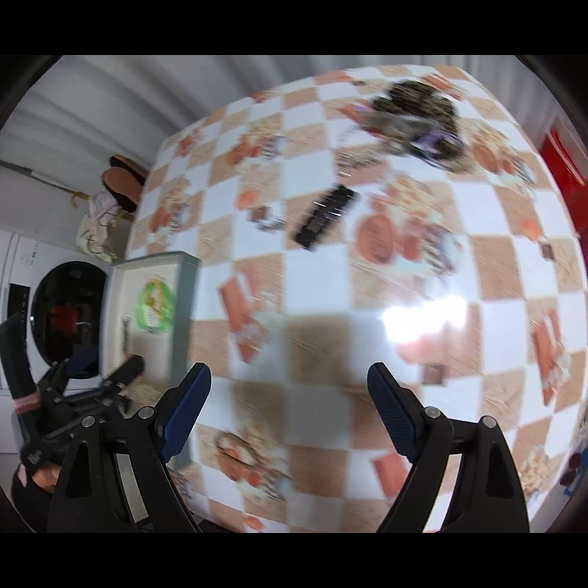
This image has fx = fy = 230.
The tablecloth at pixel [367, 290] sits 0.20 m from the camera.
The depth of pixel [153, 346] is 0.29 m.
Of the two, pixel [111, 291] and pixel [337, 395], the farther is pixel [111, 291].
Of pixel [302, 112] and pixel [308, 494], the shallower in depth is pixel [308, 494].
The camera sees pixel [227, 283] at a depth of 0.25 m.
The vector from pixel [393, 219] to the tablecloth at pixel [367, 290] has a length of 0.08 m.
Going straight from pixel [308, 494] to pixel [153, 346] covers 0.28 m.
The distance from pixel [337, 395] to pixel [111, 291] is 0.40 m.
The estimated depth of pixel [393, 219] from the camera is 0.19 m.
